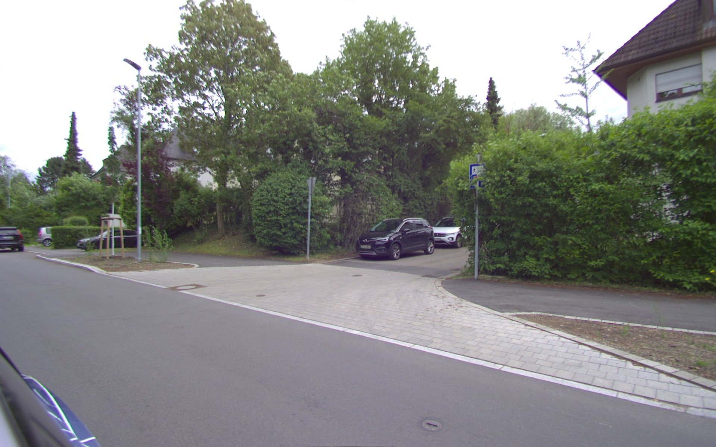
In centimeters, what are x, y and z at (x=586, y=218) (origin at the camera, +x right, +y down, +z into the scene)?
(496, -9, 790)

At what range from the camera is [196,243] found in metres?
21.8

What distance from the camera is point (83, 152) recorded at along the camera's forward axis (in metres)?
52.8

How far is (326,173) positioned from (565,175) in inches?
436

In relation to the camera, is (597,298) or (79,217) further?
(79,217)

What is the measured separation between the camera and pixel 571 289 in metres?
7.80

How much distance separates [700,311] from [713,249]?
1827mm

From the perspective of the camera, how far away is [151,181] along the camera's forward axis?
73.8ft

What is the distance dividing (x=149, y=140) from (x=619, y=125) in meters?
20.9

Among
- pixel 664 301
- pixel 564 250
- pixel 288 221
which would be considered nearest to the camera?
pixel 664 301

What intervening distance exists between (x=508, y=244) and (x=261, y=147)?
40.5 feet

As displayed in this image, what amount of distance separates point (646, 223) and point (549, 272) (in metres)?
2.10

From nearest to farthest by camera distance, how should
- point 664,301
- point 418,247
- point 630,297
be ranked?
point 664,301 < point 630,297 < point 418,247

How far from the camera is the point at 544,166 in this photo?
8.50m

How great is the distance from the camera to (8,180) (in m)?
50.9

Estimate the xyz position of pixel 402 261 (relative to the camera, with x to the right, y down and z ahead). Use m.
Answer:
(1.94, 1.47, 14.43)

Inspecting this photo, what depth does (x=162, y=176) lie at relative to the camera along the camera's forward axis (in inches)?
881

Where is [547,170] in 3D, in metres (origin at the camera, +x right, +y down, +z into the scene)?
(4.46, -1.15, 8.52)

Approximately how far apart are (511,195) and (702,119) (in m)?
3.65

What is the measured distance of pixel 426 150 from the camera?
875 inches

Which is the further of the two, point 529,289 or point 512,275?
point 512,275

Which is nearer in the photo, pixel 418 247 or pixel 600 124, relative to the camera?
pixel 600 124

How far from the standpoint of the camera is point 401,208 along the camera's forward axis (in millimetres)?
18337
